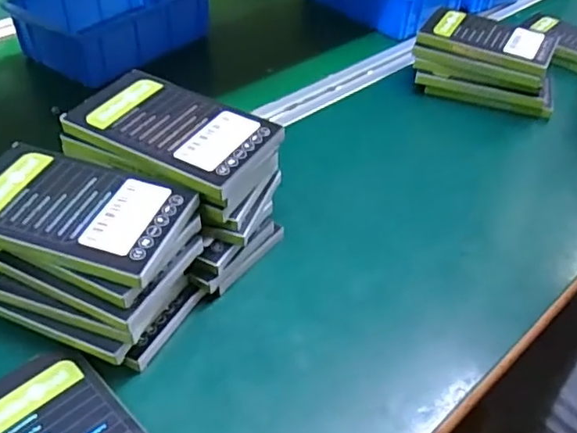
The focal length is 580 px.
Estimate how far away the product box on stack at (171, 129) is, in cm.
40.0
